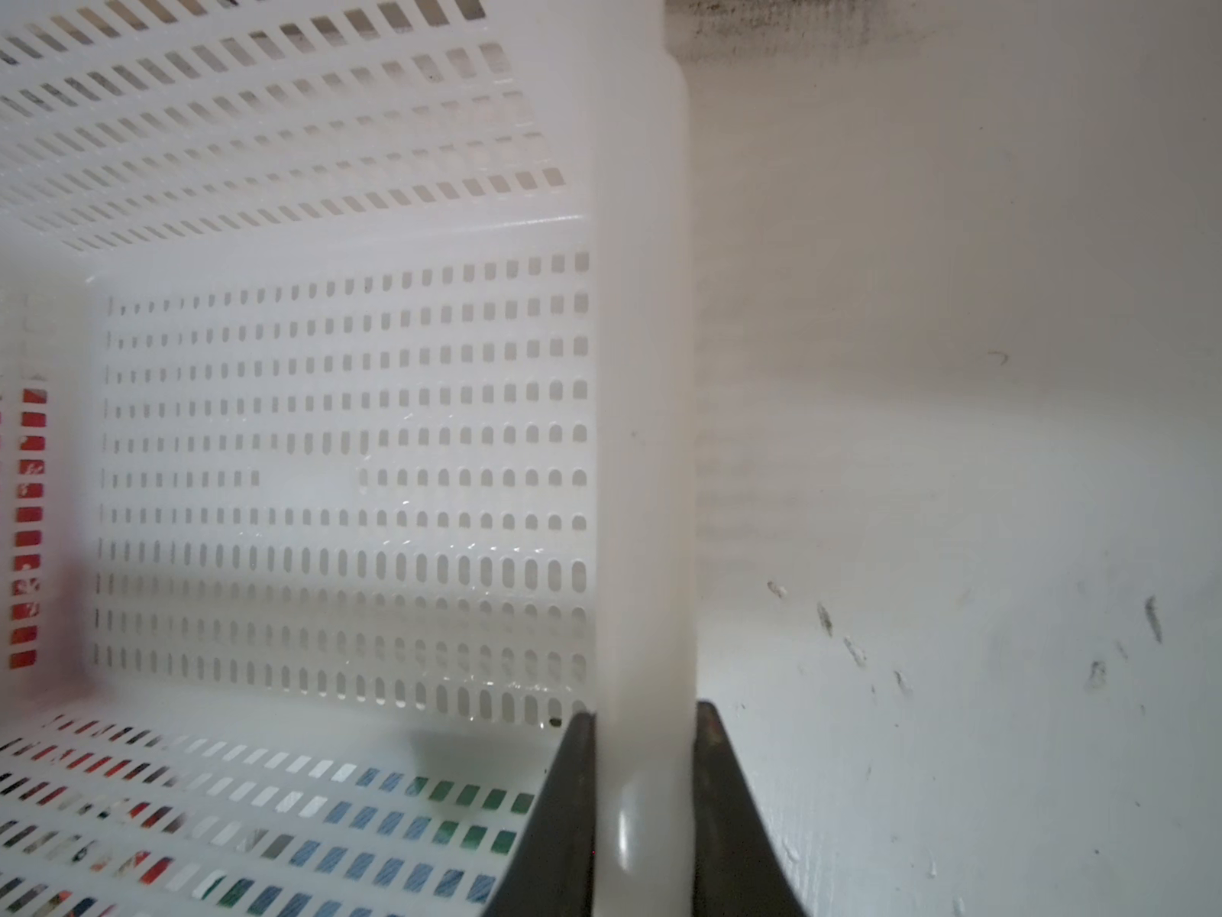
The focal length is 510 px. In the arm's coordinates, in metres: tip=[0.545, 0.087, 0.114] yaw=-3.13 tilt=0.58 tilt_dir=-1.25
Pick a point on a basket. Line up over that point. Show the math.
Basket: at (292, 313)
Where the gripper would land: (625, 747)
Offset right in the picture ≈ -0.169 m
Offset up in the picture ≈ 0.118 m
Picture right, in the arm's axes = (cos(yaw), sin(yaw)) = (cos(-3.13), sin(-3.13)) = (-1.000, -0.012)
Picture up, in the arm's axes = (-sin(yaw), cos(yaw)) = (0.012, -1.000)
Move = offset right × picture right + offset up × picture up = -0.169 × (-1.000, -0.012) + 0.118 × (0.012, -1.000) = (0.170, -0.116) m
Target = tip + move = (0.545, 0.087) + (0.170, -0.116) = (0.715, -0.029) m
Distance to move = √(0.170² + (-0.116)²) = 0.206 m
Lined up before the move (within 0.02 m)? 0.206 ≥ 0.02, so no
